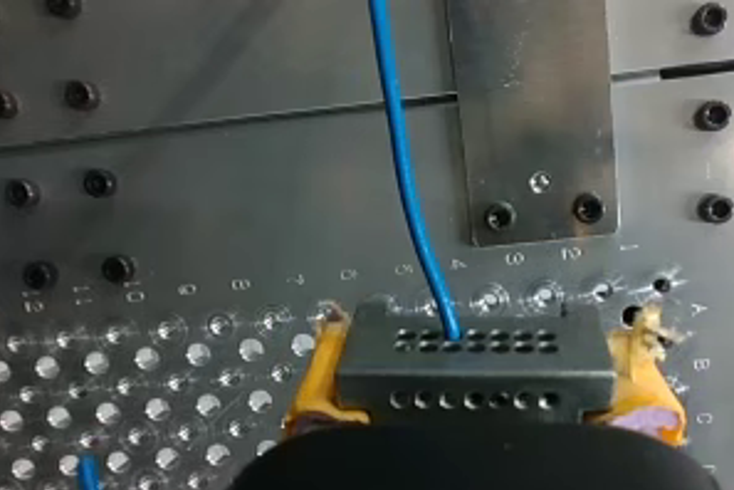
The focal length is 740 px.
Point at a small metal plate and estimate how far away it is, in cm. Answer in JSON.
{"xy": [530, 45], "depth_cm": 24.2}
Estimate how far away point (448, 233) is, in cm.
26.1
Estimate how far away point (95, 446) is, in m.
0.290
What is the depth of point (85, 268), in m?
0.274
